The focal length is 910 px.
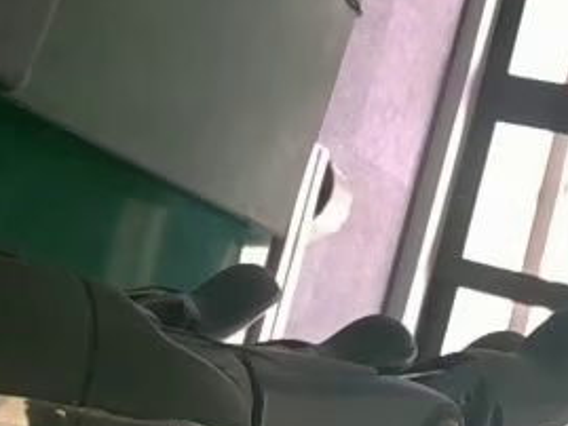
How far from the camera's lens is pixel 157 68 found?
50.5 cm

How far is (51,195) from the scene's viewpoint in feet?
1.557

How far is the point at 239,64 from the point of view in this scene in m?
0.573

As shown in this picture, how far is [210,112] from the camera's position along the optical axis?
55.9cm

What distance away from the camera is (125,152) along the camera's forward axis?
50.1 cm

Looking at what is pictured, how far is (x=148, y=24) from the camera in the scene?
48.8 cm
